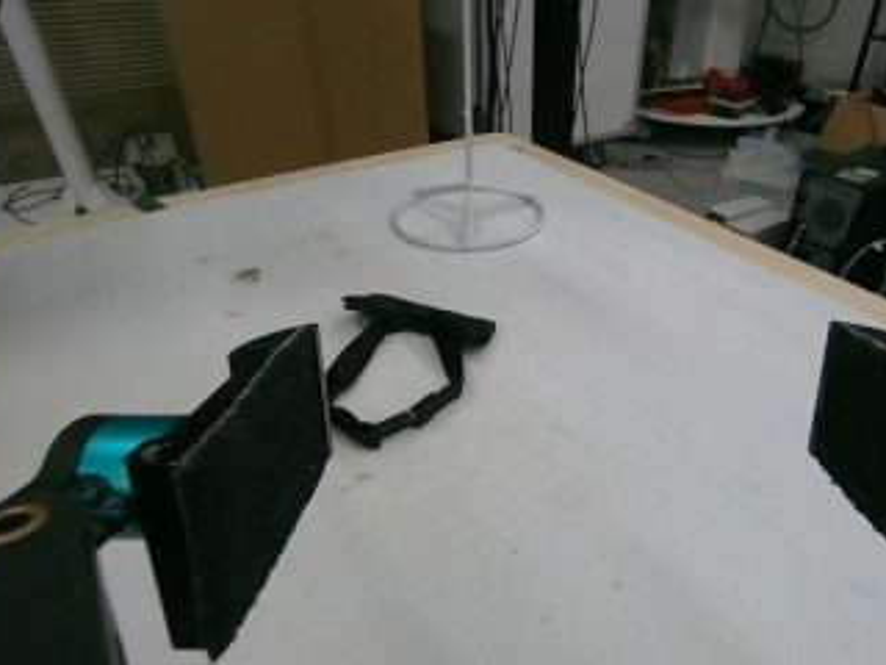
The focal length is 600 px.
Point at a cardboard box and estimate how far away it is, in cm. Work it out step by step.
Position in the image: (300, 70)
Endpoints: (184, 93), (421, 77)
Size in the image = √((421 - 184)² + (93 - 77)²) = 238 px
Physical size ≈ 73.3 cm
Distance from the camera = focal length × physical size / size in the image = 600 × 73.3 / 238 = 184.8 cm
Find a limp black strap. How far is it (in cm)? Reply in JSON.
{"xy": [455, 331], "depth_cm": 37.0}
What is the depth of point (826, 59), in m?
2.873
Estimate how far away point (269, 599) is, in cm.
23.9
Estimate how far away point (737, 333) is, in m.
0.391
